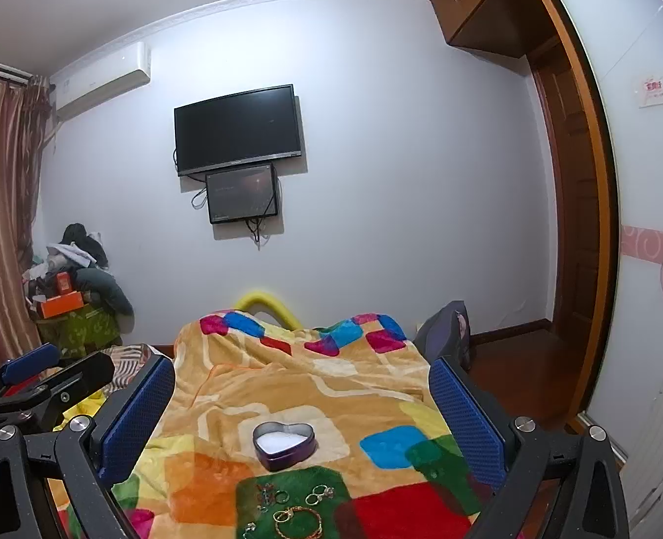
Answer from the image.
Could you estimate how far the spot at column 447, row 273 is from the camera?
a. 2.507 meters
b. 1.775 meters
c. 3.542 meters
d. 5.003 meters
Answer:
b.
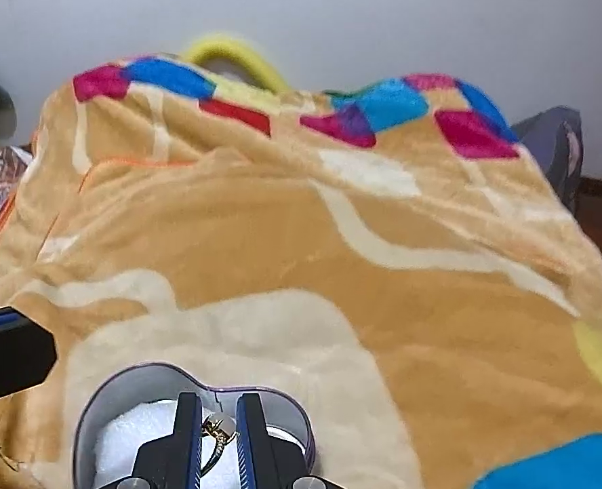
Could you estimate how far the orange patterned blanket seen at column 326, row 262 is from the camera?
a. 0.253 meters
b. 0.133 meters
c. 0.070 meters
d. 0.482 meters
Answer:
a.
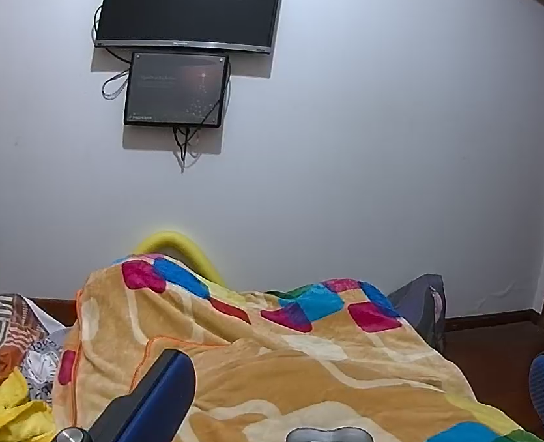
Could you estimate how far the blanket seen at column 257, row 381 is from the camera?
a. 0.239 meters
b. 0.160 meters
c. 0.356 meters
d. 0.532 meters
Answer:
d.
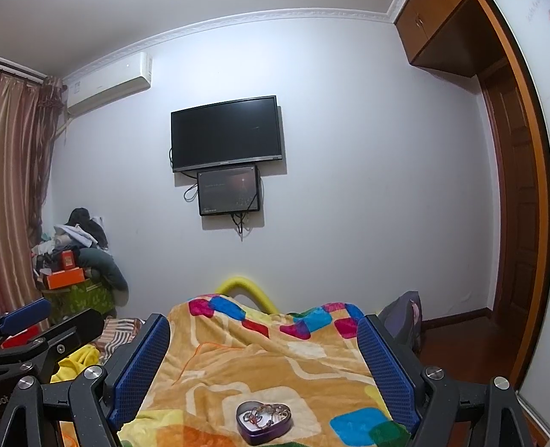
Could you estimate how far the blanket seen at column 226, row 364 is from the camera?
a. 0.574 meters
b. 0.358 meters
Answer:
a.
